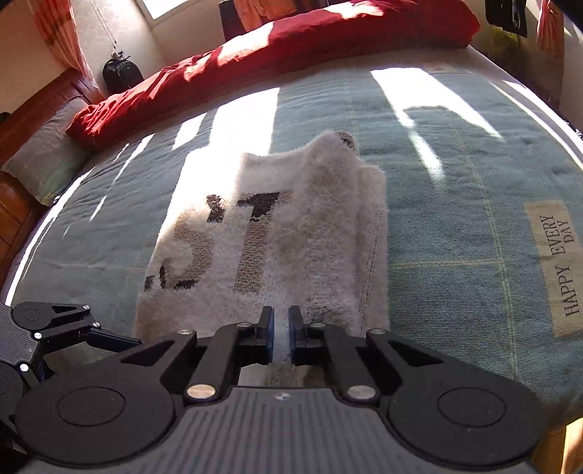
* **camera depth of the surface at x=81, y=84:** 112.6 cm.
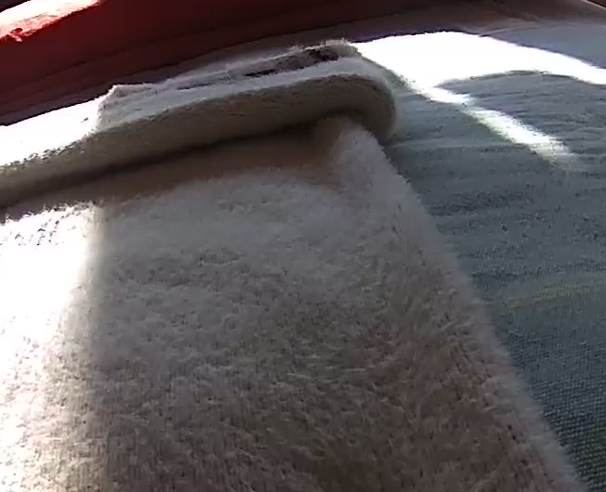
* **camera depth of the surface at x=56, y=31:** 81.9 cm.
